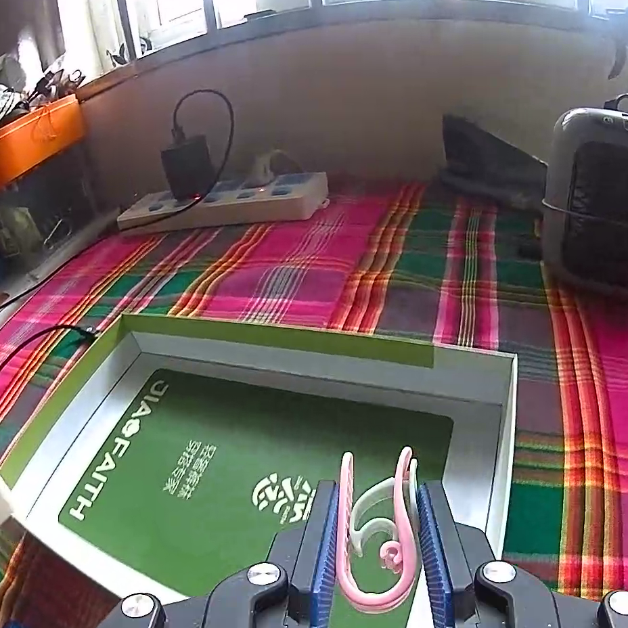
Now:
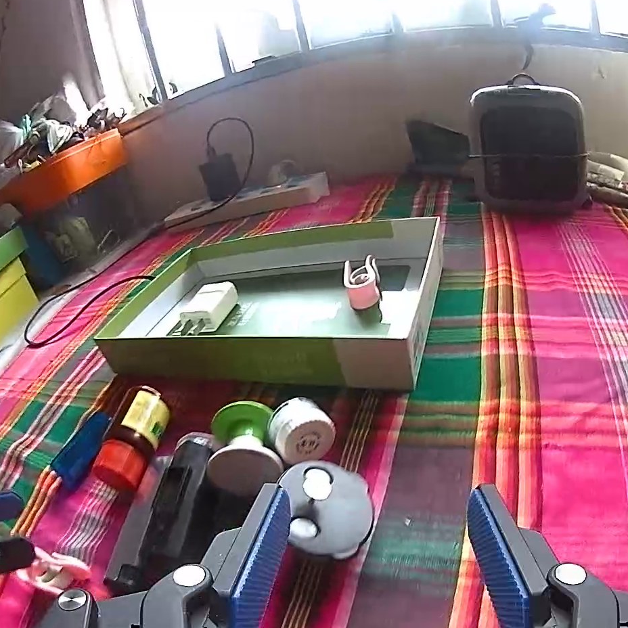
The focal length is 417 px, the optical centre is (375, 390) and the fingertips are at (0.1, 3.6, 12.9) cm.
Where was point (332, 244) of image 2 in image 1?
[338, 358]
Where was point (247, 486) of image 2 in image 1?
out of view
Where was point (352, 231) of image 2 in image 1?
[371, 344]
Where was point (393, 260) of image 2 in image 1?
[429, 398]
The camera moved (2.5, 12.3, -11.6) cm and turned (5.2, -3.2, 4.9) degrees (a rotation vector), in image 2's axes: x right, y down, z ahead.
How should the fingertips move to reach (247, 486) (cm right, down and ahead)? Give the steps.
In image 1: out of view, so can't triangulate
Depth ≈ 18.1 cm
Right of the camera ≈ -5.8 cm
Down from the camera ≈ 4.4 cm
From the fingertips = (right, down, depth) − fingertips = (-5.8, 4.4, 18.1) − (0.1, 3.6, 12.9) = (-5.9, 0.8, 5.2) cm
Between the fingers? no
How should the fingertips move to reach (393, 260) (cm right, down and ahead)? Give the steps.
In image 1: (429, 398)
Lens distortion: small
Corrected for the turn = (429, 398) rotated by (-5.2, 3.2, -4.9) degrees = (455, 431)
Parallax in y = 431 − 260 = 171 px
Pixels from centre = 431 − 390 = 41 px
Depth = (focal length × move down − pixels from centre × move ahead) ÷ parallax = (417 × 12.3 − 41 × (-11.6)) ÷ 171 = (5129.1 − (-475.6)) ÷ 171 = 5604.7 ÷ 171 = 32.8 cm
Right of the camera ≈ 1.5 cm
Down from the camera ≈ -10.6 cm
From the fingertips = (right, down, depth) − fingertips = (1.5, -10.6, 32.8) − (0.1, 3.6, 12.9) = (1.4, -14.2, 19.9) cm
Between the fingers? no
